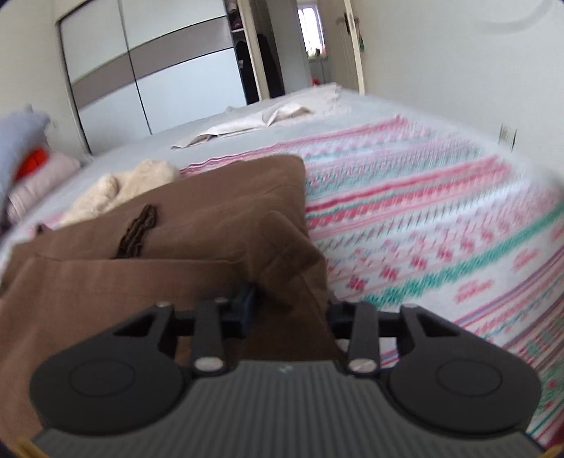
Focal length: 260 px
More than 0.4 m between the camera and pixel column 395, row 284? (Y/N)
N
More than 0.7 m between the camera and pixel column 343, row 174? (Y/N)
N
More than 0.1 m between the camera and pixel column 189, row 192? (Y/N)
Y
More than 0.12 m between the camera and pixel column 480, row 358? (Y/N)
N
